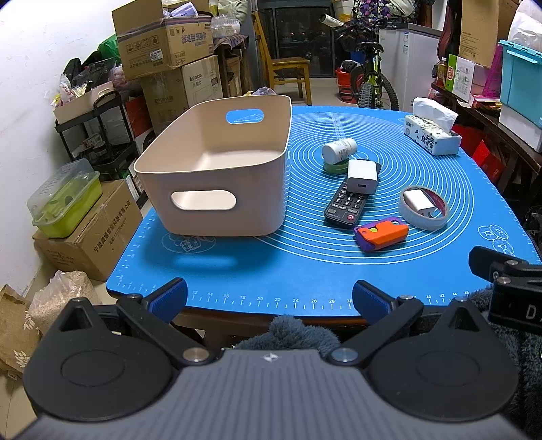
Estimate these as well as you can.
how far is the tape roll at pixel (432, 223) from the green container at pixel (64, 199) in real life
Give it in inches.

Close to 45 inches.

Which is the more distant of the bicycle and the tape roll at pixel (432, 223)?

Looks like the bicycle.

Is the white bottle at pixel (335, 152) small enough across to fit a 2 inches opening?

yes

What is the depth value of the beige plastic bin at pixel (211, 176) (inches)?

I'd say 10 inches.

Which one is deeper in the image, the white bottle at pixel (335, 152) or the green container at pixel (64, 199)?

It would be the green container.

